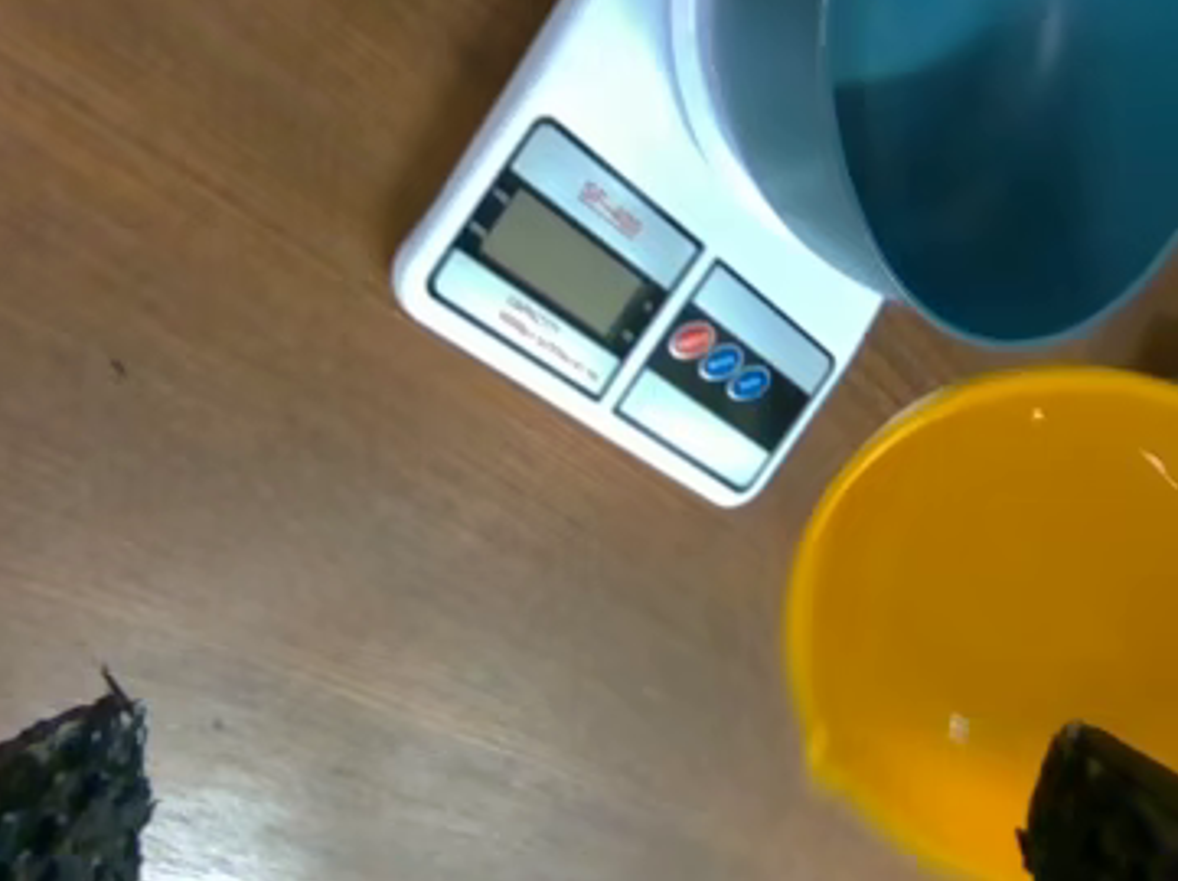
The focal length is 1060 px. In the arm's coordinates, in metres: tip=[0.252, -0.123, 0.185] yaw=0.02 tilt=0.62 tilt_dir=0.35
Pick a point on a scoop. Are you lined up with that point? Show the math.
Scoop: pixel (1094, 611)
Spot straight below the gripper: (137, 354)
Gap right in the image: about 0.075 m
Gap up in the image: about -0.002 m
Image right, in the arm's axes = (cos(yaw), sin(yaw)) = (cos(0.02), sin(0.02)) = (1.000, 0.020)
Image up, in the arm's axes = (-sin(yaw), cos(yaw)) = (-0.020, 1.000)
Move = gap right * image right + gap up * image up = 0.075 * (1.000, 0.020) + (-0.002) * (-0.020, 1.000) = (0.075, -0.001) m
Goal = tip + move = (0.252, -0.123) + (0.075, -0.001) = (0.327, -0.124) m
Distance to move = sqrt(0.075^2 + (-0.001)^2) = 0.075 m
Lined up (within 0.02 m)? 0.075 >= 0.02, so no
